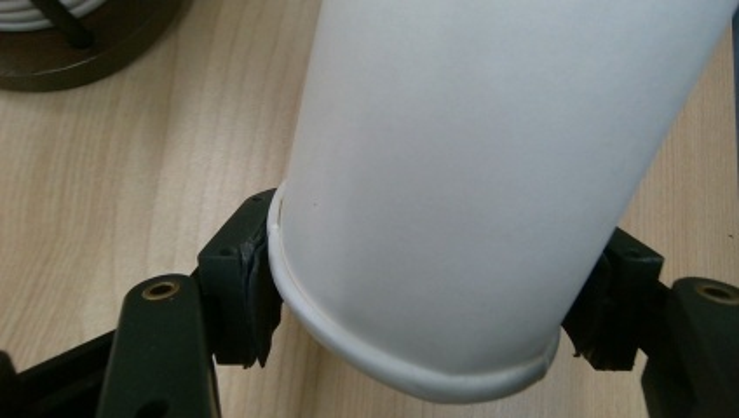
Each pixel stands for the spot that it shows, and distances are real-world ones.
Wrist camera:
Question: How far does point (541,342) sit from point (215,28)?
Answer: ~15.6 cm

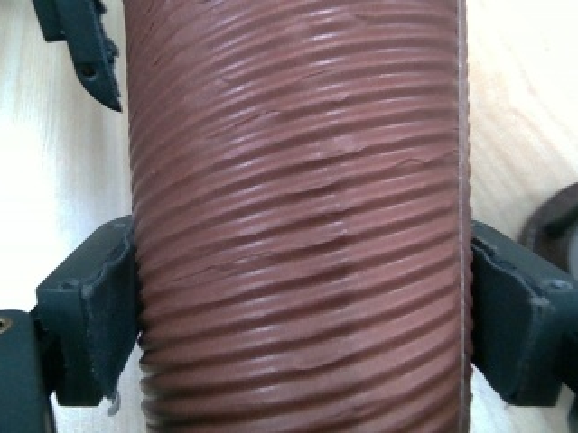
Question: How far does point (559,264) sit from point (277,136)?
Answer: ~16.0 cm

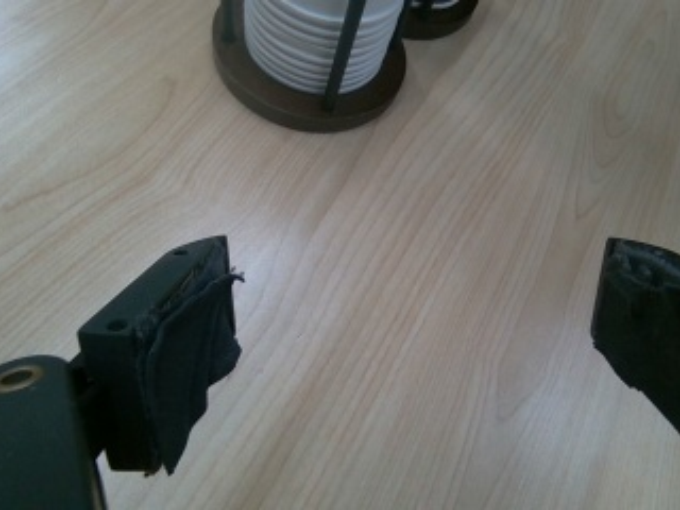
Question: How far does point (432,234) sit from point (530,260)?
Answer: ~5.5 cm

